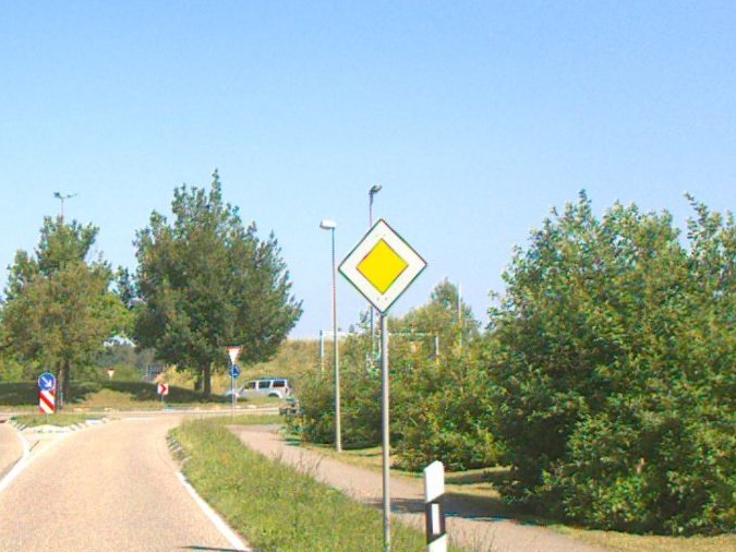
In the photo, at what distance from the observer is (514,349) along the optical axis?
24100 millimetres

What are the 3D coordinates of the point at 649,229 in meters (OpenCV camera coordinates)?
(3.63, -0.55, 23.85)

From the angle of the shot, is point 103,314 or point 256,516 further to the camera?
point 103,314

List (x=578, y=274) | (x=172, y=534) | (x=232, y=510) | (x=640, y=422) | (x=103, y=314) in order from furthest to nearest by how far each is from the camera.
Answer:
(x=103, y=314), (x=578, y=274), (x=640, y=422), (x=232, y=510), (x=172, y=534)

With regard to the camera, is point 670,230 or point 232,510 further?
point 670,230

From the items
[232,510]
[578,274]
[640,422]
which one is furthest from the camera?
[578,274]

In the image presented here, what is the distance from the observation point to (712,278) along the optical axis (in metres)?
23.4

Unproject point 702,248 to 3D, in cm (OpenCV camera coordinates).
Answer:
(441, -33, 2445)

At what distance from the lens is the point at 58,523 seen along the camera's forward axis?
1896cm

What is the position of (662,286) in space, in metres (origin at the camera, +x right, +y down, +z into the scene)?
(3.84, 0.15, 24.03)

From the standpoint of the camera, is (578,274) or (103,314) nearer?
(578,274)

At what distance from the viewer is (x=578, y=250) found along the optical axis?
24213 millimetres

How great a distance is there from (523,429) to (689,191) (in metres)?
3.81

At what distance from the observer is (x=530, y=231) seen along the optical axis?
2379cm

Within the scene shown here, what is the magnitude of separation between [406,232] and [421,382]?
3121 cm

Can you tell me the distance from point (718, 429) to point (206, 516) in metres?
6.41

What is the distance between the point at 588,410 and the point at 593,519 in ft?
6.84

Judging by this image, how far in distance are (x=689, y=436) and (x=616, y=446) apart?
876 mm

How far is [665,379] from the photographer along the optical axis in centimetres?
2268

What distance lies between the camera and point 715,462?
22054 millimetres

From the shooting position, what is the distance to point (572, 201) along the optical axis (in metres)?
24.5

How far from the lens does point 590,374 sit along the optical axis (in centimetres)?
2350

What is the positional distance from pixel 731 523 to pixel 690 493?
29.9 inches
